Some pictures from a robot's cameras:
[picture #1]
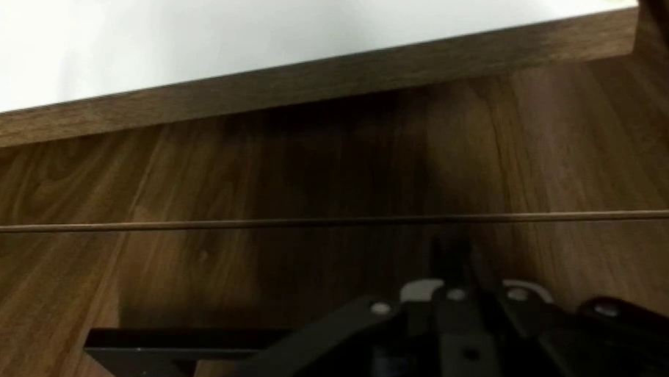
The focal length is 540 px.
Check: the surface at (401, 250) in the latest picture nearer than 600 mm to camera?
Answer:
Yes
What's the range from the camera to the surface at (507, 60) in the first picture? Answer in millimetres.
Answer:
191 mm
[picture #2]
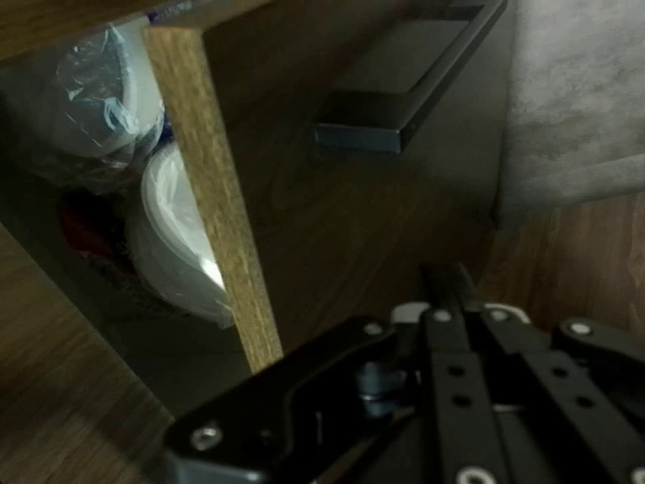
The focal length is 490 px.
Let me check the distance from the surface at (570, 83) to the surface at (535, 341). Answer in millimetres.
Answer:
715 mm
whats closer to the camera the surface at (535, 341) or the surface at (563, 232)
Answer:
The surface at (535, 341)
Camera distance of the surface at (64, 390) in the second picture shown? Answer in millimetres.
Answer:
240 mm
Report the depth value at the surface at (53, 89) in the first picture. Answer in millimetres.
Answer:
242 mm
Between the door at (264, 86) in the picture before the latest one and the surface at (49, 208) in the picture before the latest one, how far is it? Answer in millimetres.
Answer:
179 mm
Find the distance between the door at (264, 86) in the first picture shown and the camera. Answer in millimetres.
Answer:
213 mm
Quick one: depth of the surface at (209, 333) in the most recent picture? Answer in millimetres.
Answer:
708 mm
